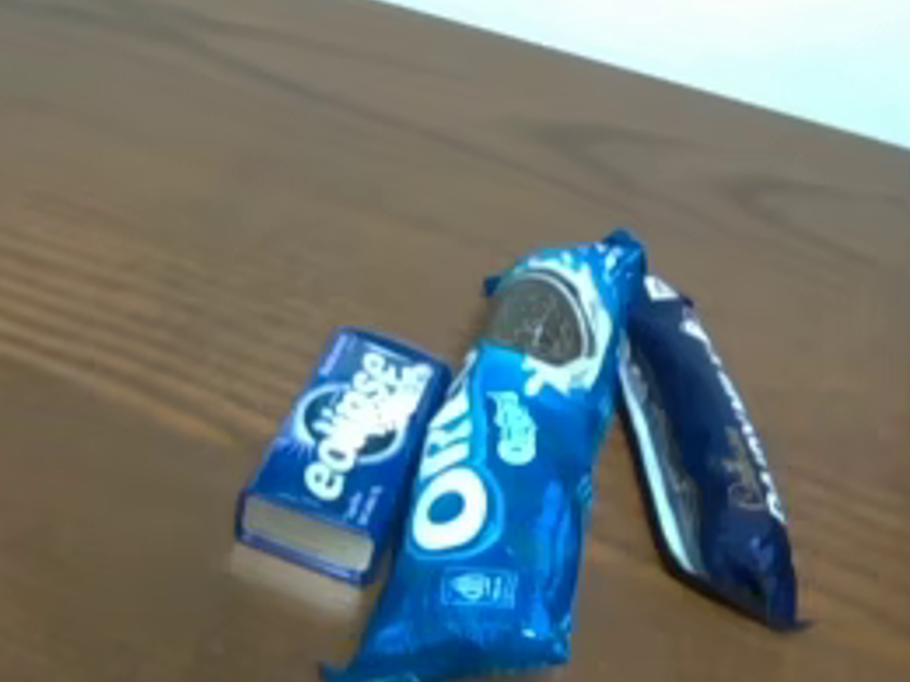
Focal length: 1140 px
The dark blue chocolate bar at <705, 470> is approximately 0.03 m in width.
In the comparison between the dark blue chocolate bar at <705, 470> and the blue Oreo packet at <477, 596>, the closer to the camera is the blue Oreo packet.
